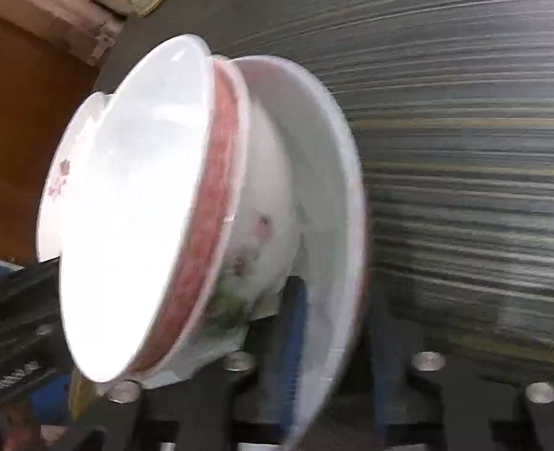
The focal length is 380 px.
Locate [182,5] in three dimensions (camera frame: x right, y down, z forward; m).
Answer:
(-0.116, -0.242, 0.366)

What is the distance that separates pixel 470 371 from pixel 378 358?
0.021 m

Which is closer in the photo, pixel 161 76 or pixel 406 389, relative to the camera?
pixel 406 389

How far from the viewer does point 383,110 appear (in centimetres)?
15.0

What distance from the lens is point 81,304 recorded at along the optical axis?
0.140 metres

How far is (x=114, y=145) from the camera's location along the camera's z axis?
0.151 m

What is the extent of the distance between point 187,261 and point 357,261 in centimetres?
4.0

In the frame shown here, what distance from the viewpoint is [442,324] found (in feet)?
0.375

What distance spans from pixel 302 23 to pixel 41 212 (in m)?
0.332

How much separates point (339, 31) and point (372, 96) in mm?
55

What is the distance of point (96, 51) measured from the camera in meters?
0.834

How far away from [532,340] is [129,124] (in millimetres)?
168

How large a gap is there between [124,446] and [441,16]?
19.0 centimetres

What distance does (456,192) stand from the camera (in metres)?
0.121

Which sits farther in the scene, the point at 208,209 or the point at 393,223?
the point at 393,223

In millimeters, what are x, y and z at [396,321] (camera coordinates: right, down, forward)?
(30, 25, 91)

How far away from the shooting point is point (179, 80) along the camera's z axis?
0.418ft

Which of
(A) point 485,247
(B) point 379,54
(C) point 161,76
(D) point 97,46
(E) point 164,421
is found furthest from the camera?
(D) point 97,46

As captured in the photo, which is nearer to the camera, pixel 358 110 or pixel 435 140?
pixel 435 140

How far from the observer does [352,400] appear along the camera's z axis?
12.8 cm

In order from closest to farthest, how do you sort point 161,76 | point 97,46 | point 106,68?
point 161,76, point 106,68, point 97,46

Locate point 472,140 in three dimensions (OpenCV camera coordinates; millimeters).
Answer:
(70, -30, 121)

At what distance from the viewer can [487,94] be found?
119 mm
